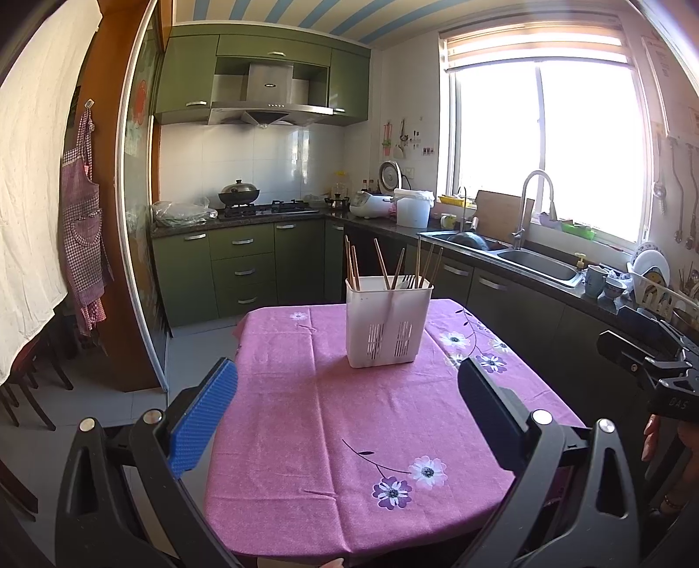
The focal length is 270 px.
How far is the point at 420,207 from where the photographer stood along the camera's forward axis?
1461 mm

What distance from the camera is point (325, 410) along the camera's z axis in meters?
0.379

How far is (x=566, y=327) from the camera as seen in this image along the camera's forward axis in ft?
2.143

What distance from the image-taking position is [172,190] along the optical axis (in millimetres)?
1748

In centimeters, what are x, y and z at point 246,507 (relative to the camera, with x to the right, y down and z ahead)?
(-11.5, 25.2, 21.4)

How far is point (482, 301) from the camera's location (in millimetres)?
955

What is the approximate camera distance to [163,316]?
156.6 cm

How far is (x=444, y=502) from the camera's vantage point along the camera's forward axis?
22.6 centimetres

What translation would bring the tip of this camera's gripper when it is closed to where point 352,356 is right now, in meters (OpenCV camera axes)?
(0.011, 0.090, 0.335)

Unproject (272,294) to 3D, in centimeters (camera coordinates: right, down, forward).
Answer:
(-56.6, 6.0, 199.2)

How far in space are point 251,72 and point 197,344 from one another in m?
2.069

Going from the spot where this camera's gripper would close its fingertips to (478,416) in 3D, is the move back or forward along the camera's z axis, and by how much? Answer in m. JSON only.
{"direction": "back", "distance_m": 0.045}

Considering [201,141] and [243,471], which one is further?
[201,141]

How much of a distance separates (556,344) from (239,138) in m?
2.486

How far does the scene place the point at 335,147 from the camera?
238.5cm

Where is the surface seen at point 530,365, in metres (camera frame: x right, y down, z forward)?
(0.673, 0.288, 0.788)

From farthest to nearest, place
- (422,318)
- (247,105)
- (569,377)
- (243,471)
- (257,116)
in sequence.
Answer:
1. (257,116)
2. (247,105)
3. (569,377)
4. (422,318)
5. (243,471)

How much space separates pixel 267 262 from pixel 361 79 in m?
1.786

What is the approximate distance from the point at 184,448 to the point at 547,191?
1.701m

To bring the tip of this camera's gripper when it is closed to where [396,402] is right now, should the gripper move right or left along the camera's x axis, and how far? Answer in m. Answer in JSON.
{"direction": "right", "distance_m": 0.079}

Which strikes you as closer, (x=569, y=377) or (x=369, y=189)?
(x=569, y=377)

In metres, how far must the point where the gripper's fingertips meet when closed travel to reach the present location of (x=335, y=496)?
0.239

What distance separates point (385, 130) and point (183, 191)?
1750 mm

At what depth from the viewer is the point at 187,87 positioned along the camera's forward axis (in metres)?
1.225

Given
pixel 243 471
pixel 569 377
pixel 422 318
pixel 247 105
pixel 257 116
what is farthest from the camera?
pixel 257 116

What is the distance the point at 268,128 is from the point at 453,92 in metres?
1.554
